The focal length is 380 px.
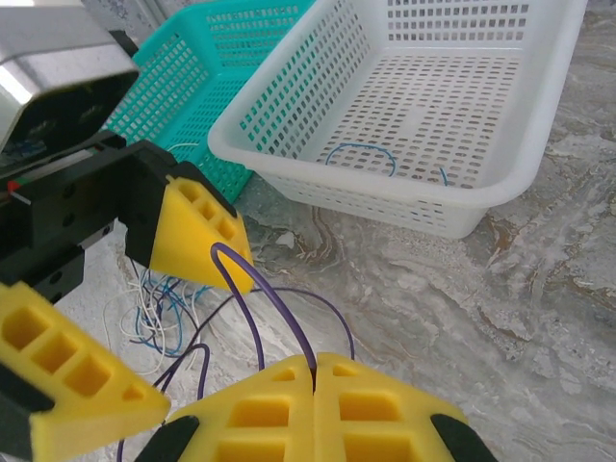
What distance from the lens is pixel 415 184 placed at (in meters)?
0.240

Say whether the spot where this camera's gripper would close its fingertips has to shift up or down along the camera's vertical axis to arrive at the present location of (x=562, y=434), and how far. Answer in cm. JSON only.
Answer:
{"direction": "down", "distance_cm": 8.9}

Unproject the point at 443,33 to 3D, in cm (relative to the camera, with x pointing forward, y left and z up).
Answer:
(46.4, -16.7, 24.7)

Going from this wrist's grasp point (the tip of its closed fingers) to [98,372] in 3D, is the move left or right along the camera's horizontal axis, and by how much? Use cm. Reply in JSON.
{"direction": "left", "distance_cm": 6.7}

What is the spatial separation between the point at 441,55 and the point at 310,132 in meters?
0.202

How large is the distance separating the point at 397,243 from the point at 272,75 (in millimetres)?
211

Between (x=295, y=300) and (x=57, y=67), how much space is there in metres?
0.269

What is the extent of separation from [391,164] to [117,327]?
1.080ft

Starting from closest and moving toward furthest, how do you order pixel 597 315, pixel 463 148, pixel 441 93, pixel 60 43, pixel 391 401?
pixel 391 401, pixel 60 43, pixel 597 315, pixel 463 148, pixel 441 93

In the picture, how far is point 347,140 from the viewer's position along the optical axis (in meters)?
0.429

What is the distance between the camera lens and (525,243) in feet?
1.003

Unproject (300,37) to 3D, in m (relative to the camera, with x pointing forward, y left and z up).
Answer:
(0.407, 0.009, 0.212)

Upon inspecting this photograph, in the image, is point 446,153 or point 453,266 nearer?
point 453,266

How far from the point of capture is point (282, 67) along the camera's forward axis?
0.391 metres

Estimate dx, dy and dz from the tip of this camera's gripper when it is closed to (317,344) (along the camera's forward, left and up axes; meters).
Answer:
(0.217, -0.005, -0.058)

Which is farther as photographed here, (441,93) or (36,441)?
(441,93)

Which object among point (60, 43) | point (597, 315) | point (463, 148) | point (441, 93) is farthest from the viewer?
point (441, 93)

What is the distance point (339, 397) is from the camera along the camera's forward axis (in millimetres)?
70

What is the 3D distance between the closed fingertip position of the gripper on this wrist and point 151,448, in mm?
45

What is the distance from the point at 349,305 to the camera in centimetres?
32.1

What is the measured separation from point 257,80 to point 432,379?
0.309 metres

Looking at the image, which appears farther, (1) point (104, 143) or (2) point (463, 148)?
(2) point (463, 148)

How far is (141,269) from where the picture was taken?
0.423m

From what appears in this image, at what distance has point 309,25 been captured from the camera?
0.416m

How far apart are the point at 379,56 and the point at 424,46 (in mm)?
59

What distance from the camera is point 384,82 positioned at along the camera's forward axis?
0.474m

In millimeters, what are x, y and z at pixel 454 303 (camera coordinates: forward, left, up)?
(295, -114, -57)
